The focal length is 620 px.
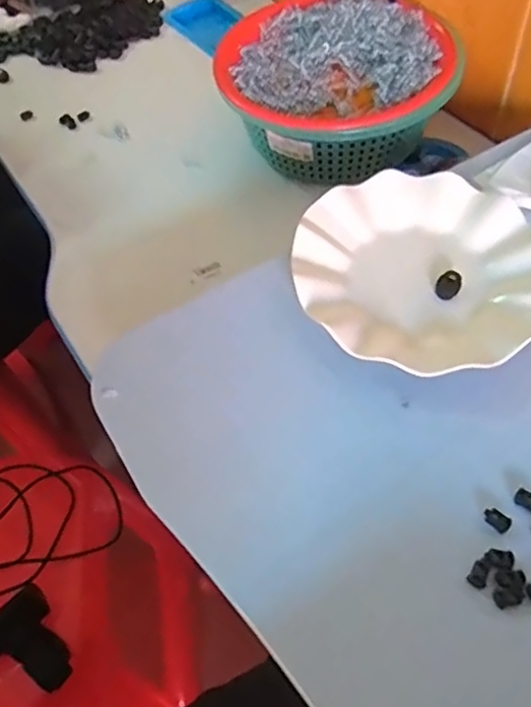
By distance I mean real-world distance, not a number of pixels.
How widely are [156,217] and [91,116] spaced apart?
0.204 metres

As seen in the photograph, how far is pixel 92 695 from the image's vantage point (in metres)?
0.583

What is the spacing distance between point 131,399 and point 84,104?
493 mm

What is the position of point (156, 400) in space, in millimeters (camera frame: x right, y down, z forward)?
(-73, 31, 418)

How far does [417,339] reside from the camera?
43.6 cm

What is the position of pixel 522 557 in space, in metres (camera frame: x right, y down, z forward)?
(0.144, 0.114, 0.353)

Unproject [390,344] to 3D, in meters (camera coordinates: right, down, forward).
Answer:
(0.085, -0.006, 0.426)

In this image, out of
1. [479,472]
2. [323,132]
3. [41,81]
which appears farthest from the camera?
[41,81]

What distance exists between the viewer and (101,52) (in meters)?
0.825

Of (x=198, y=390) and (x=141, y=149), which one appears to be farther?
(x=141, y=149)

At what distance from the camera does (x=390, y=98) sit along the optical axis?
0.582 metres

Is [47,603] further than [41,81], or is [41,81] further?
[41,81]

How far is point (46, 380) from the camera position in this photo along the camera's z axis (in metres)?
1.242

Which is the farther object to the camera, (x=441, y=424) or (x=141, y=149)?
(x=141, y=149)

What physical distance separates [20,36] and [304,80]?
1.574 ft

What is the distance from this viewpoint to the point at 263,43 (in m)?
0.655

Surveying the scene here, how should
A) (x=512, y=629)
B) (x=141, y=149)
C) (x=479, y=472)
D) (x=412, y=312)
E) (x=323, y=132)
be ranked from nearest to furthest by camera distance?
1. (x=512, y=629)
2. (x=479, y=472)
3. (x=412, y=312)
4. (x=323, y=132)
5. (x=141, y=149)

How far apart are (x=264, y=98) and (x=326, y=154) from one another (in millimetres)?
84

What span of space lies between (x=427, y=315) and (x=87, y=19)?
71.0 centimetres

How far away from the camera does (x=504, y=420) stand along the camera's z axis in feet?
1.327

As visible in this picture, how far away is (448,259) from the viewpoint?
47.4 centimetres

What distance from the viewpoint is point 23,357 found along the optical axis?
4.027 feet

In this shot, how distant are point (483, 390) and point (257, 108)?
0.356 meters
